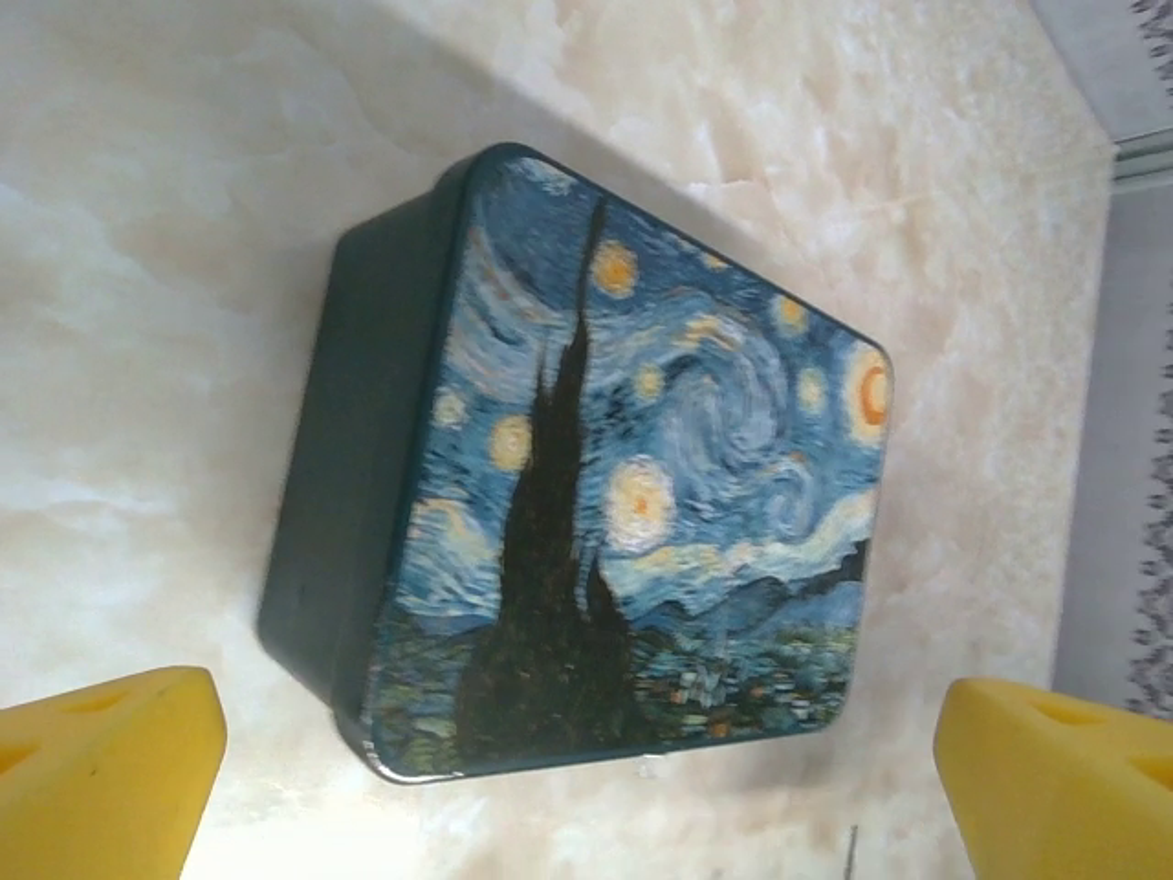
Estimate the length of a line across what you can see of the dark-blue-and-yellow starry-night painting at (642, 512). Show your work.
Real size ≈ 12.6 cm
Endpoints: (591, 757), (699, 246)
Size in the image = √((699 - 591)² + (757 - 246)²) = 522 px
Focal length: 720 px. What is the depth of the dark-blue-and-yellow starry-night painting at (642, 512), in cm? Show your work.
Distance = focal length · real size / size in the image = 720 · 12.6 / 522 = 17.4 cm
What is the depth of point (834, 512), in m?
0.227
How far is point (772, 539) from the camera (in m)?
0.207
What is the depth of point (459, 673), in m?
0.142
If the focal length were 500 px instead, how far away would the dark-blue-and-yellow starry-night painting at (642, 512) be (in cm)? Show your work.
Distance = focal length · real size / size in the image = 500 · 12.6 / 522 = 12.1 cm
